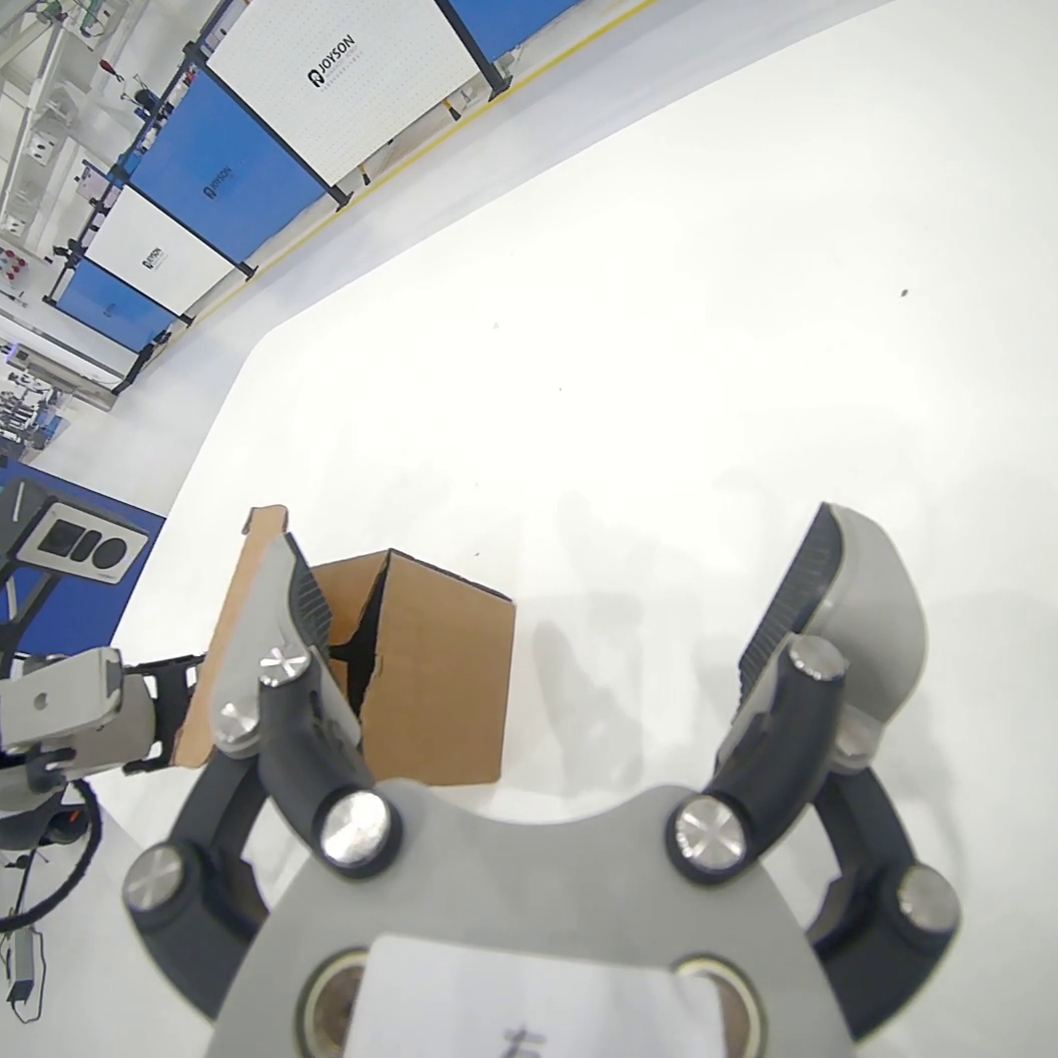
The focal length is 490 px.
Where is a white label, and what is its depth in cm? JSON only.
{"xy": [426, 1001], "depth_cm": 4.4}
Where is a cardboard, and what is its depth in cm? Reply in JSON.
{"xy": [421, 640], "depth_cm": 19.1}
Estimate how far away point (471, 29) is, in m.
2.51
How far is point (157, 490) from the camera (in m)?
2.90
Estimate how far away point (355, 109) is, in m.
2.96
